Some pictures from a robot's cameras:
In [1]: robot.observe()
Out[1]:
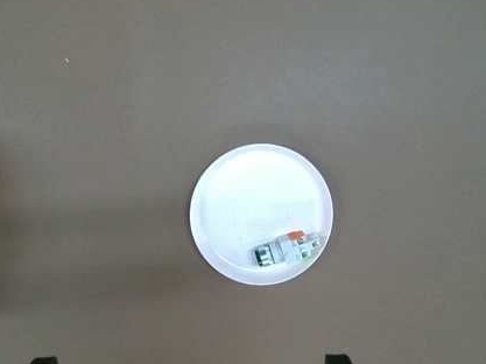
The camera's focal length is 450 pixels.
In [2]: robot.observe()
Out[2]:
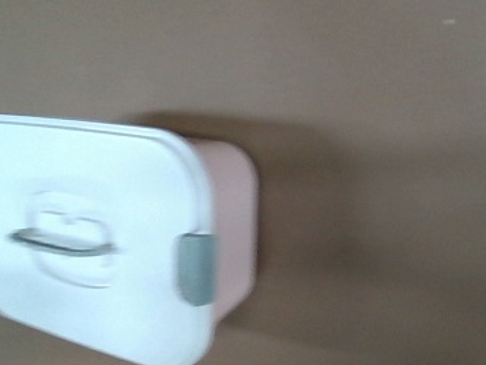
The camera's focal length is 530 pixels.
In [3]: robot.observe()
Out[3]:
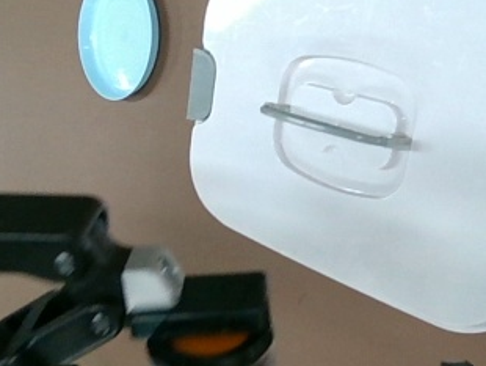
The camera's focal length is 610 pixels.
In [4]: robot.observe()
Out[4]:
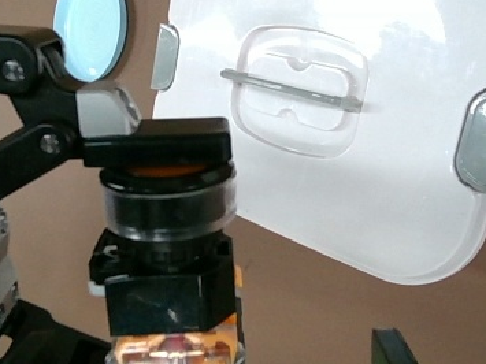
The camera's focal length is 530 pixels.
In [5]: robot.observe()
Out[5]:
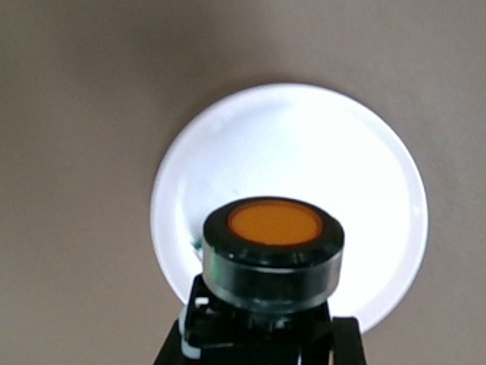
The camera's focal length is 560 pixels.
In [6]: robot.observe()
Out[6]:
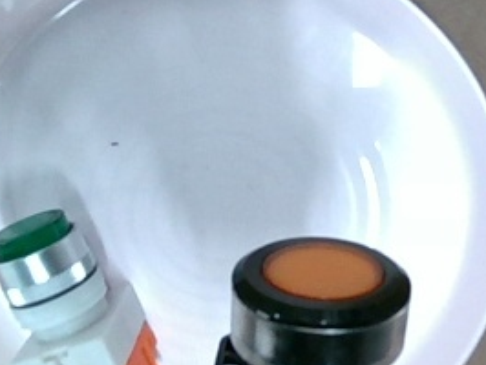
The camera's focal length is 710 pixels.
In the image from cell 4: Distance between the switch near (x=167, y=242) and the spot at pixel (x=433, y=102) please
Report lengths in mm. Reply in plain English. About 236 mm, straight-line.
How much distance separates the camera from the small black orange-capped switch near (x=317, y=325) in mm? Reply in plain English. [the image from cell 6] Its depth is about 121 mm.
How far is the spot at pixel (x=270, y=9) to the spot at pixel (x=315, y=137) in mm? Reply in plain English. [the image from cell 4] ~113 mm
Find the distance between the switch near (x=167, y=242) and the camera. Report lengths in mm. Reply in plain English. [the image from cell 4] Depth: 189 mm.
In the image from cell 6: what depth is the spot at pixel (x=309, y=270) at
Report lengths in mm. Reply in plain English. About 137 mm.
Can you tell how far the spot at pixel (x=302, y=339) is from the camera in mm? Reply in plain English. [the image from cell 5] That's 134 mm.
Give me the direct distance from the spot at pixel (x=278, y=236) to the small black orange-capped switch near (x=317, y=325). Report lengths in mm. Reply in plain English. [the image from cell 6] Around 116 mm, point to point.
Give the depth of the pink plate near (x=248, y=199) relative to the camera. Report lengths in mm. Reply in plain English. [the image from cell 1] It's about 596 mm away.
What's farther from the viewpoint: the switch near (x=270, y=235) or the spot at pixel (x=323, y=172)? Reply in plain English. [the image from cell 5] The spot at pixel (x=323, y=172) lies farther out.
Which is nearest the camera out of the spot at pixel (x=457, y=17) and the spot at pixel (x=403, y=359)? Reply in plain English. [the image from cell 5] That would be the spot at pixel (x=457, y=17).
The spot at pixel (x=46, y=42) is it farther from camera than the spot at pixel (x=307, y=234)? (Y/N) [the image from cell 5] Y
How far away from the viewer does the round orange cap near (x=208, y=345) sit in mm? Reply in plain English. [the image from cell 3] Somewhere near 250 mm.
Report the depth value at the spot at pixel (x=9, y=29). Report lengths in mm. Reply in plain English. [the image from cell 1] Its depth is about 571 mm.
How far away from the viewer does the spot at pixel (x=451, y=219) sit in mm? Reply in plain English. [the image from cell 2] Depth: 495 mm.
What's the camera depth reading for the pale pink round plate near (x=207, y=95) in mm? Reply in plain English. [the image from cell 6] 224 mm.
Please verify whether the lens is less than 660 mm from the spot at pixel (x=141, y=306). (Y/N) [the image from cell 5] Y
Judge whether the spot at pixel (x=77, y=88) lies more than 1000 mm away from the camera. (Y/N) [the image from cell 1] N
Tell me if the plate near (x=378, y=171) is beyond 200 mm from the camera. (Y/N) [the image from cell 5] Y
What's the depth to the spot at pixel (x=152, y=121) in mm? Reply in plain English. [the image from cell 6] Looks like 228 mm.
